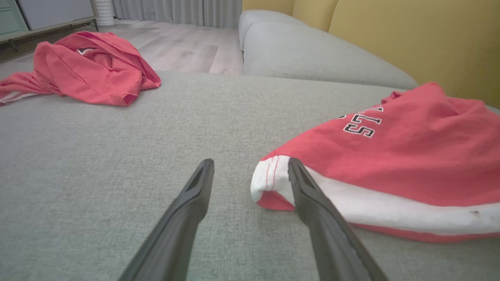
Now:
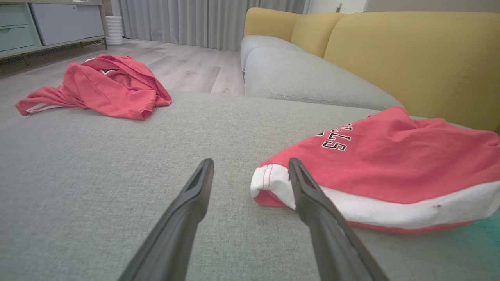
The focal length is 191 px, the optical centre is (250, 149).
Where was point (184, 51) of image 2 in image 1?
[179, 30]
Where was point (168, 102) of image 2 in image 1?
[157, 84]
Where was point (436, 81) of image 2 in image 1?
[454, 55]
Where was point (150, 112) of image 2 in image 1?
[134, 97]
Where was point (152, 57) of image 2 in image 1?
[145, 38]
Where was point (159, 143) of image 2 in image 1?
[145, 134]
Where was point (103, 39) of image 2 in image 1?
[93, 20]
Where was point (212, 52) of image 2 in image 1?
[209, 31]
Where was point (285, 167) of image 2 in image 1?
hidden
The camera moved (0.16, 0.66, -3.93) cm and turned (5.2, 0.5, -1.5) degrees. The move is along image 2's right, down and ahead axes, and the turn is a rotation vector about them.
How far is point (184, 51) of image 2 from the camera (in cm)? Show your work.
Match in image 1: (179, 30)
Lens distortion: small
Without the rotation = (179, 30) rotated by (-5.2, -0.5, 1.5) degrees = (183, 51)
Parallax in x = 183 - 184 = -1 px, too small to triangulate
Depth ~ 274.5 cm
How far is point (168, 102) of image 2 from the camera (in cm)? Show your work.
Match in image 1: (157, 84)
Lens distortion: small
Without the rotation = (157, 84) rotated by (-5.2, -0.5, 1.5) degrees = (159, 100)
Parallax in x = 159 - 168 = -9 px, too small to triangulate
Depth ~ 34.3 cm
